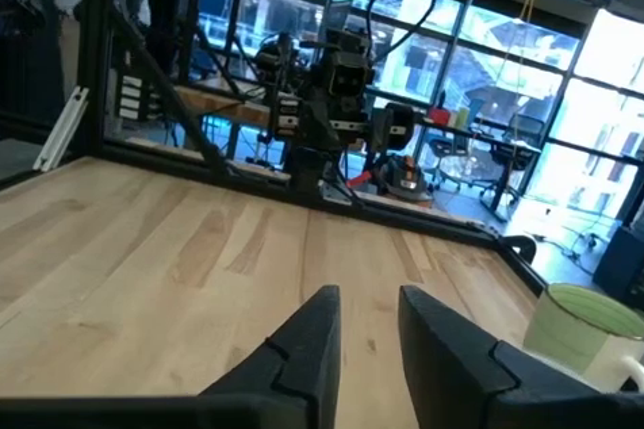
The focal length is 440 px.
How far should the hand move laterally to line up with the cup seen at (587, 333)?
Answer:
For the cup seen at (587, 333): 7.3 inches to the right.
In the camera on the hand, the cup seen at (587, 333) is how much up or down from the gripper center line?
Answer:
5.4 inches down in the wrist view.
Along the direction of approach, how far does the cup seen at (587, 333) lie ahead of the tips?
Answer:
Looks like 7.8 inches.
